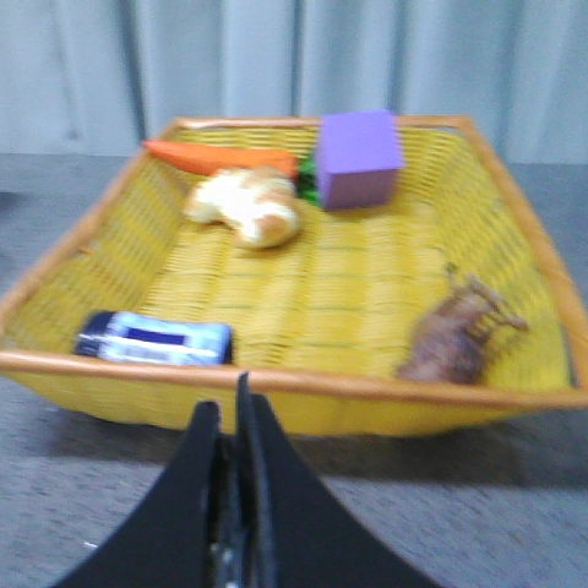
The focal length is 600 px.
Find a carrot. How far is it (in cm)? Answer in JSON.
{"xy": [196, 158], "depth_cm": 52.5}
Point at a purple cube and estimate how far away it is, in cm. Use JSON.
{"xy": [360, 152], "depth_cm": 49.5}
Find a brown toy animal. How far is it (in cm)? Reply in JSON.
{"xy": [450, 339], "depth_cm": 30.4}
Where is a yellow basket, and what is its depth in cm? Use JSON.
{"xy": [325, 306], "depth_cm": 41.0}
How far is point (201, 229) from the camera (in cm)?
51.9
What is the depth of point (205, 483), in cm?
8.2
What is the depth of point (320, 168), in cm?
52.9
